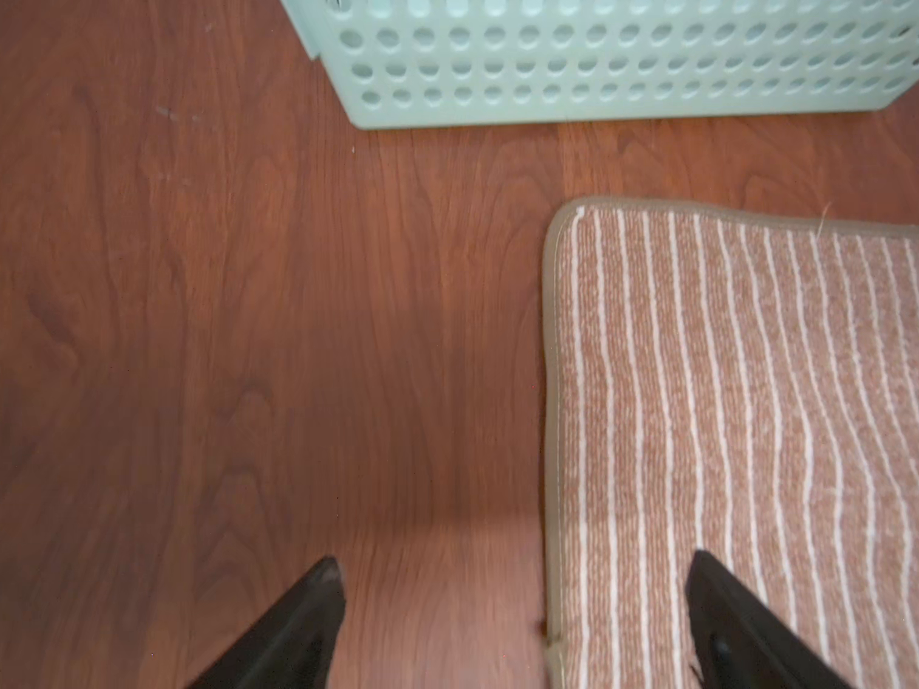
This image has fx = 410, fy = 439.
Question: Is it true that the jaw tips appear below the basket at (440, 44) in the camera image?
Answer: yes

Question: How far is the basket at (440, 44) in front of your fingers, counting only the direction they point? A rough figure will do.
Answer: 6 inches

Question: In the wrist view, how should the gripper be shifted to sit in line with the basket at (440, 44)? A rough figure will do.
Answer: 1 inch left and 4 inches up

